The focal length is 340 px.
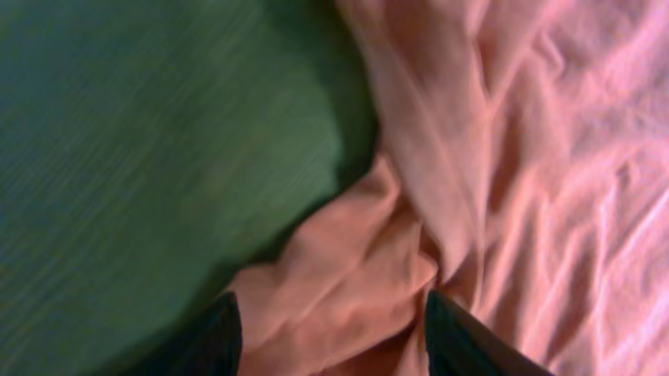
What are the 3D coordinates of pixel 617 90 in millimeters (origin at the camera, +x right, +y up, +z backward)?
(162, 57, -193)

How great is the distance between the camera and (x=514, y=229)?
0.188m

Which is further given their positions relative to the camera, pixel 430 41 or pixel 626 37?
pixel 626 37

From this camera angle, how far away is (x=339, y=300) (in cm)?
16.8

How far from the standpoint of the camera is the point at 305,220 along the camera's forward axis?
0.185m

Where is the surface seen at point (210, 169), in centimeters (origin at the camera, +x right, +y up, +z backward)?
(-6.7, 1.0, -18.0)

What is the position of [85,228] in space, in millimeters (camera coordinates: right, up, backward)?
(-131, -21, -175)

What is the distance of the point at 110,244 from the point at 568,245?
0.829 ft

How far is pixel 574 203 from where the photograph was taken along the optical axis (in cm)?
19.3

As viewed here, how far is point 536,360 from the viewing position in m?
0.194

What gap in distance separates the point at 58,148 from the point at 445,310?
7.86 inches

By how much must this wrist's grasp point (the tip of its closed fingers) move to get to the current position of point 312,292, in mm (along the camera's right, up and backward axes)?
(-11, -17, -71)

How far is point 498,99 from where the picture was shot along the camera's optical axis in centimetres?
18.7

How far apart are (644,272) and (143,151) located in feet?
0.966

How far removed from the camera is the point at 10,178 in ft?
0.562

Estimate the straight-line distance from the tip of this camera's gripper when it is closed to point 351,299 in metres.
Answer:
0.077

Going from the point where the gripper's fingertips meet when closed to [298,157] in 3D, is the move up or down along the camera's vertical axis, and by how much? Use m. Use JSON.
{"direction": "up", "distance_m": 0.051}

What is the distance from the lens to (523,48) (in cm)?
18.8

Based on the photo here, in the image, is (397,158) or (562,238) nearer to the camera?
(397,158)

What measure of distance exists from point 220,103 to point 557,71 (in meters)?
0.188

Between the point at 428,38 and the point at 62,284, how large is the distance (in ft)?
0.748

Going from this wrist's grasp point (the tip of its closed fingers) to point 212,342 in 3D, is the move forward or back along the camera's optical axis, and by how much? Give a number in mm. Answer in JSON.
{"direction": "back", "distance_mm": 21}

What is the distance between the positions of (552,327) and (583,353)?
0.086 ft

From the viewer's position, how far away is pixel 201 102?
17.9cm
